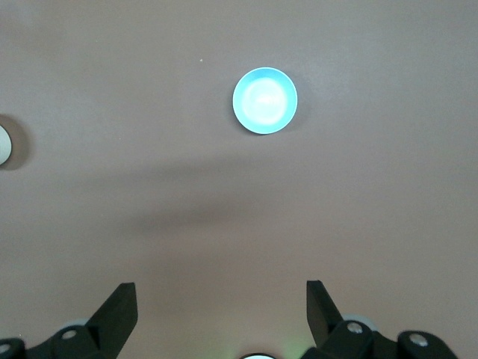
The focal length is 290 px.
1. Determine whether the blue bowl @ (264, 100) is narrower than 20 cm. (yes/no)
yes
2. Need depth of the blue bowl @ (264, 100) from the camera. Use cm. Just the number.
57.1
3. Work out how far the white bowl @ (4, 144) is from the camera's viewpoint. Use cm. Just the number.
59.7
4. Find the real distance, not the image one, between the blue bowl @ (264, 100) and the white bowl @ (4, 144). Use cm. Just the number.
54.8
